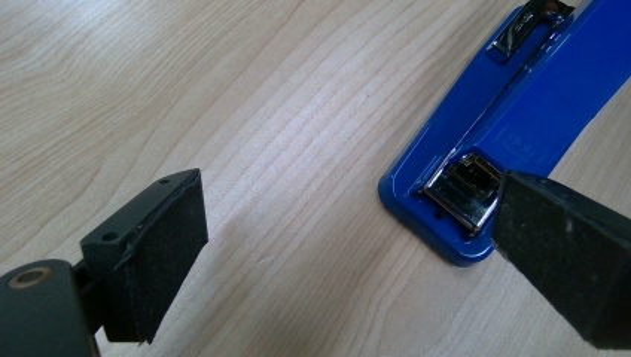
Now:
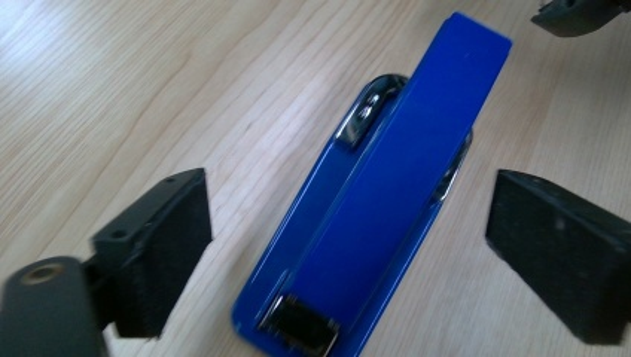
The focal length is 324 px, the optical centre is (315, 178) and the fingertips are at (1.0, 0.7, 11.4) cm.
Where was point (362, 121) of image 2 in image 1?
[517, 35]
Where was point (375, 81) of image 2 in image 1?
[530, 2]
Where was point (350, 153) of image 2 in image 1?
[501, 65]
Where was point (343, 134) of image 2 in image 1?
[499, 43]
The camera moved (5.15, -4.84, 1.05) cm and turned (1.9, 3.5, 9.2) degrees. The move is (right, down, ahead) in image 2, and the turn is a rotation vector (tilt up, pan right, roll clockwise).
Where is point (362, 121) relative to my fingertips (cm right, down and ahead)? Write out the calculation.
Same point in image 1: (517, 35)
Lens distortion: small
With the camera's turn undone = (517, 35) rotated by (-1.9, -3.5, -9.2) degrees = (465, 25)
Shift in x = 465 - 362 = 103 px
Pixels from centre = 465 - 315 = 150 px
Depth = (focal length · move right - pixels from centre · move ahead) / shift = (324 · 5.15 - 150 · 1.05) / 103 = (1668.6 - 157.5) / 103 = 1511.1 / 103 = 14.7 cm
Right of the camera = (x - centre x) · depth / focal length = (362 - 315) · 14.7 / 324 = 2.1 cm
Down from the camera = (y - centre y) · depth / focal length = (121 - 178) · 14.7 / 324 = -2.6 cm
Offset = (right, down, depth) - fingertips = (2.1, -2.6, 14.7) - (1.0, 0.7, 11.4) = (1.1, -3.3, 3.3) cm
Would closing now pinch that exact spot? no
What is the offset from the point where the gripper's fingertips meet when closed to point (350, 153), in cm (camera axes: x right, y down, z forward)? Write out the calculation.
Same point in image 1: (501, 65)
Lens distortion: small
With the camera's turn undone = (501, 65) rotated by (-1.9, -3.5, -9.2) degrees = (455, 55)
Shift in x = 455 - 350 = 105 px
Pixels from centre = 455 - 315 = 140 px
Depth = (focal length · move right - pixels from centre · move ahead) / shift = (324 · 5.15 - 140 · 1.05) / 105 = (1668.6 - 147) / 105 = 1521.6 / 105 = 14.5 cm
Right of the camera = (x - centre x) · depth / focal length = (350 - 315) · 14.5 / 324 = 1.6 cm
Down from the camera = (y - centre y) · depth / focal length = (153 - 178) · 14.5 / 324 = -1.1 cm
Offset = (right, down, depth) - fingertips = (1.6, -1.1, 14.5) - (1.0, 0.7, 11.4) = (0.6, -1.8, 3.1) cm
Would closing now pinch that exact spot? no
